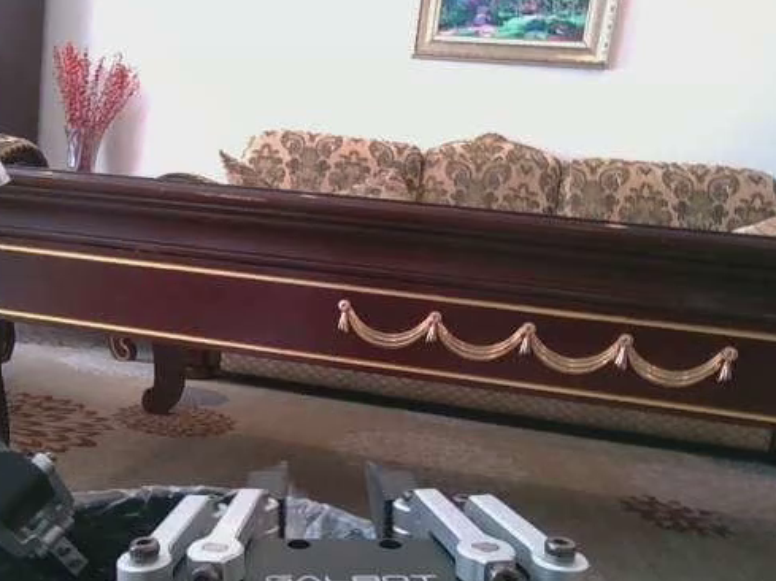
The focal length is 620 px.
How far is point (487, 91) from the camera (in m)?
2.637
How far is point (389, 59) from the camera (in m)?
2.700
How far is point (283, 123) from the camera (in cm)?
283.0
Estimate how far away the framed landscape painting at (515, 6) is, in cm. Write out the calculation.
Real size: about 77.7 cm
Endpoints: (423, 2), (616, 12)
Size in pixels = sqrt((616 - 423)^2 + (12 - 2)^2) = 193 px
Distance = focal length * real size / size in pixels = 620 * 77.7 / 193 = 249.6 cm
